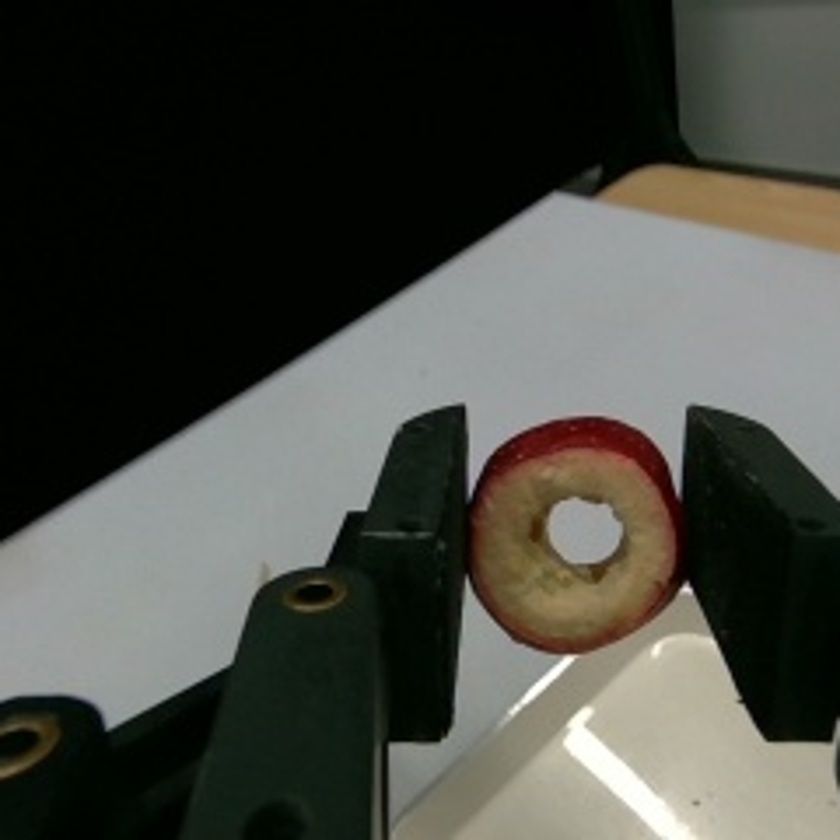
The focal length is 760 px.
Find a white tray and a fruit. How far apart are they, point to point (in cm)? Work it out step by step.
White tray: pixel (628, 754), depth: about 24.3 cm
Fruit: pixel (565, 603), depth: about 8.4 cm
Difference across the image: about 9.2 cm
Depth difference = 24.3 - 8.4 = 15.9 cm
Straight-line distance = sqrt(difference across the image^2 + depth difference^2) = sqrt(9.2^2 + 15.9^2) = 18.4 cm
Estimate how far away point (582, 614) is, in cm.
8.4
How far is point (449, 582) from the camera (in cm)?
7.7
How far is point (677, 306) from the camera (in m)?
0.435
